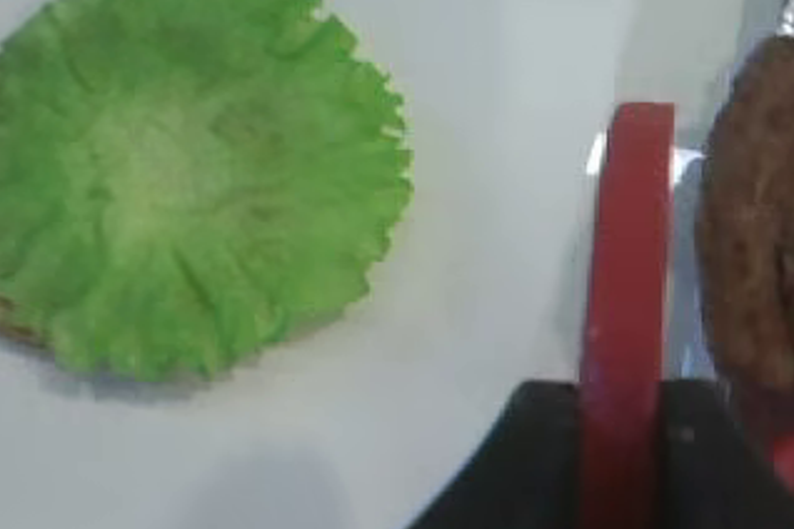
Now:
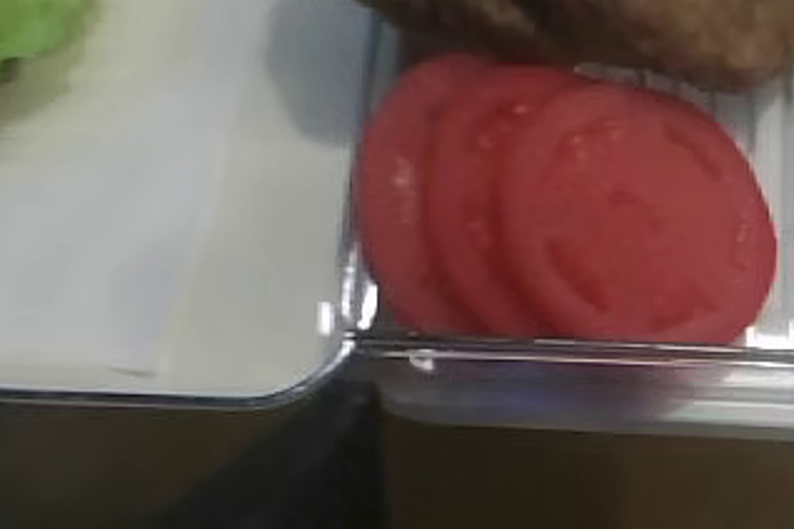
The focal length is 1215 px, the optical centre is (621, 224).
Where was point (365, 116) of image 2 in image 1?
hidden
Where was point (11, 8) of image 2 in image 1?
[304, 244]
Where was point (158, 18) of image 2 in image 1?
[443, 239]
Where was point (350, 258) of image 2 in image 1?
out of view
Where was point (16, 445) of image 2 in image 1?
hidden
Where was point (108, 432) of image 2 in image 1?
hidden
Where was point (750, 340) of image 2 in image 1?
out of view
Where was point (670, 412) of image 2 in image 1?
out of view
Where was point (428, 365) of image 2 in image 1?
out of view
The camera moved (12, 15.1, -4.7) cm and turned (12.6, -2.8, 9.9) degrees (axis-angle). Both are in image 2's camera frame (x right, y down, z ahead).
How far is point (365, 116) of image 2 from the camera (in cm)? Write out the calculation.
Match in image 1: hidden, so can't triangulate
Estimated depth ≈ 31.8 cm
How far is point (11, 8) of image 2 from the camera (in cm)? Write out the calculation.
Match in image 1: (304, 244)
Lens distortion: small
Without the rotation = (304, 244) rotated by (-12.6, 2.8, -9.9) degrees = (389, 565)
Parallax in y = 565 − 8 = 557 px
Pixels from centre = 565 − 224 = 341 px
Depth = (focal length × move down − pixels from centre × move ahead) / parallax = (1215 × 15.1 − 341 × (-4.7)) / 557 = (18346.5 − (-1602.7)) / 557 = 19949.2 / 557 = 35.8 cm
